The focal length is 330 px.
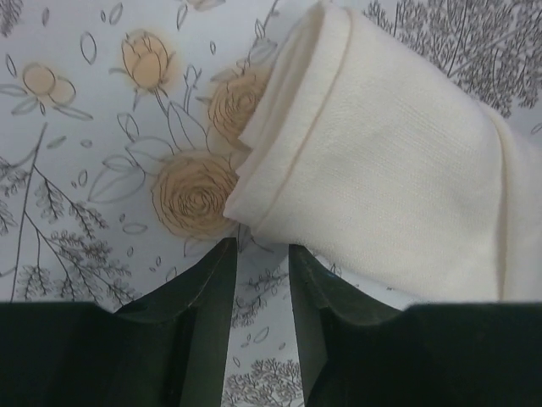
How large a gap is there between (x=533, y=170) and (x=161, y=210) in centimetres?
16.7

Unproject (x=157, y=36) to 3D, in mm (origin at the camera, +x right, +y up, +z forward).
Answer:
(-39, 61, 119)

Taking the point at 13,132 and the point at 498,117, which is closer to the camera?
the point at 13,132

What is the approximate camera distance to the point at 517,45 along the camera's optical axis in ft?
0.454

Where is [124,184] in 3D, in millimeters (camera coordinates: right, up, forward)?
(-57, 9, 135)

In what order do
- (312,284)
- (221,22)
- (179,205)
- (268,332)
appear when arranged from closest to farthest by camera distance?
(312,284) < (221,22) < (179,205) < (268,332)

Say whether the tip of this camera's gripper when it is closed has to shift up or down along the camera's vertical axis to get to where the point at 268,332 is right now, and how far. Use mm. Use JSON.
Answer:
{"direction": "down", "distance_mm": 47}

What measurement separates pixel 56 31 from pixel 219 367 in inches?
4.89

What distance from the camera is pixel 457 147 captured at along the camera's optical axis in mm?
133

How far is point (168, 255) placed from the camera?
0.149m

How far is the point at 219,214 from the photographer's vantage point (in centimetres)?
14.6

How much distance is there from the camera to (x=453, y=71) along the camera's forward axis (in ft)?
0.454

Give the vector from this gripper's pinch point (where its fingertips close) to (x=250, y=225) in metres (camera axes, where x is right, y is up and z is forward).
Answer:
(-0.004, 0.010, -0.011)

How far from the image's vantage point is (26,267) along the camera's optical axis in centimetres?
14.1

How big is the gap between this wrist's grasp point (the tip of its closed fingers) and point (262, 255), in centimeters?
0.8

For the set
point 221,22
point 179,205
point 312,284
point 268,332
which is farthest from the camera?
point 268,332

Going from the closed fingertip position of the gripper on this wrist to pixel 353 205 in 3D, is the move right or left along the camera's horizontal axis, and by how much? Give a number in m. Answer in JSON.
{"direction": "right", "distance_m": 0.038}

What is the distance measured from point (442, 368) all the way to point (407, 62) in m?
0.117

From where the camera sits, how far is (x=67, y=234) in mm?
139

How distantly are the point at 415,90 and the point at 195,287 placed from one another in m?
0.104

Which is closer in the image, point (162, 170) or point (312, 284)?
point (312, 284)

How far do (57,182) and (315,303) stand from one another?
0.371 ft

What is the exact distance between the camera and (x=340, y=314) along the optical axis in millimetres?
68

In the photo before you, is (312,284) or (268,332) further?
(268,332)

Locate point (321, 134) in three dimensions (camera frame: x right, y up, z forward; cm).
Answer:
(2.1, 2.6, 12.1)

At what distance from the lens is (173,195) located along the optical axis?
140 mm

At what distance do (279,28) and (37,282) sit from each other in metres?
0.147
